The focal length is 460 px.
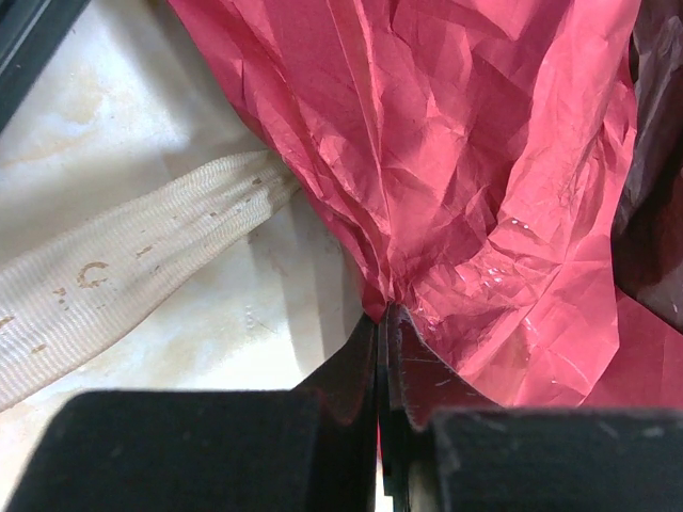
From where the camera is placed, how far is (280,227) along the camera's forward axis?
0.459 ft

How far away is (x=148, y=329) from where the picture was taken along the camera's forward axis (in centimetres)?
12.8

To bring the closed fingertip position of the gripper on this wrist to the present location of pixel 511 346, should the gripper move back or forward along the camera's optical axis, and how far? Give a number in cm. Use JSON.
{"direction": "forward", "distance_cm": 2.4}

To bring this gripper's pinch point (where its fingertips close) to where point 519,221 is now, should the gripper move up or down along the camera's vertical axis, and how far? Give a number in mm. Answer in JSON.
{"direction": "up", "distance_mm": 31}

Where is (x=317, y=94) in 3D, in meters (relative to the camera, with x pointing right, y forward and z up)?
(-0.006, 0.116, 0.040)

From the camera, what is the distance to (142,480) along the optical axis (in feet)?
0.10

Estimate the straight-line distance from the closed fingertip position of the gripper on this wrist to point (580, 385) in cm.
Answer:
10.9

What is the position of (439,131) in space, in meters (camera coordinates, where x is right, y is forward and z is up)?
(0.029, 0.134, 0.037)

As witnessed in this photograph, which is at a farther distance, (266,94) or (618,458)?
(266,94)

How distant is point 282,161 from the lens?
0.414 feet

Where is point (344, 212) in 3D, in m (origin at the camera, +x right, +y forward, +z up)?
(0.001, 0.124, 0.012)

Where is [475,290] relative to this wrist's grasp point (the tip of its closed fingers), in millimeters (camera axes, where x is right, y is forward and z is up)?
(30, 2, 8)

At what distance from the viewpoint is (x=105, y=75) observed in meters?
0.10

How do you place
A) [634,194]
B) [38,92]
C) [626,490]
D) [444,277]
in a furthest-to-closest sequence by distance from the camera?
[634,194] → [444,277] → [38,92] → [626,490]

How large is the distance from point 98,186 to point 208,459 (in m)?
0.09

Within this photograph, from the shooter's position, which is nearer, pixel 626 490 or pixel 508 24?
pixel 626 490

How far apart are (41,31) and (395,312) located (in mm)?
99

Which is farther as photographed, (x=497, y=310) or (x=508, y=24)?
(x=497, y=310)

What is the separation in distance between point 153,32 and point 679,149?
0.724 feet

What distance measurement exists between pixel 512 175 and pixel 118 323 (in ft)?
0.39

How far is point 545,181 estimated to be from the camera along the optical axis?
15.0 centimetres

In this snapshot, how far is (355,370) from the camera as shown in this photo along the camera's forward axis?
0.09m

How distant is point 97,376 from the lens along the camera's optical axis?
124 millimetres

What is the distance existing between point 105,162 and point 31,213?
0.059 feet

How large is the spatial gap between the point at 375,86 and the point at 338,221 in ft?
0.12

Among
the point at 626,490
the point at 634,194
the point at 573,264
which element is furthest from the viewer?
the point at 634,194

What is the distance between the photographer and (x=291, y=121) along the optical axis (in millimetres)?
116
